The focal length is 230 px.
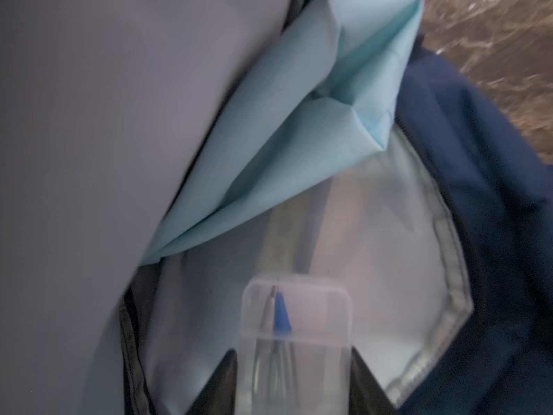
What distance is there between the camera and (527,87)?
0.167 meters

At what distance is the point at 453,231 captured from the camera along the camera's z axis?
11.9cm

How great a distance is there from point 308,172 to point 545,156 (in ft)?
0.595

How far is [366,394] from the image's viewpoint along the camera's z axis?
2.53 inches

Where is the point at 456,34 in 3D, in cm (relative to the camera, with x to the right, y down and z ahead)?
(16.0, -14.4, 19.8)

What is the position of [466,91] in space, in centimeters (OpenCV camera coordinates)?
(9.3, -5.3, 10.8)

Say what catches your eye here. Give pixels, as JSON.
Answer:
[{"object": "clear plastic pen box", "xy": [295, 341]}]

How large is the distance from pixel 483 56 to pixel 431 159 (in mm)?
154

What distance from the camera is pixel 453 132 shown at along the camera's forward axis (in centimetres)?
11.2

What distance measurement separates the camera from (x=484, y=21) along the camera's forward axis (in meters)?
0.190

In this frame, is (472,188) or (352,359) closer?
(352,359)

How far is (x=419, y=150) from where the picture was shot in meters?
0.114

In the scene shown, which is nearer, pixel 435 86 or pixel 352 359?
pixel 352 359

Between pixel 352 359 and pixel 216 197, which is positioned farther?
pixel 216 197

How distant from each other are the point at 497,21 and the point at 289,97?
9.01 inches

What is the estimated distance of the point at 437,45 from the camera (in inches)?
8.05

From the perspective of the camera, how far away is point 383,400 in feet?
0.204
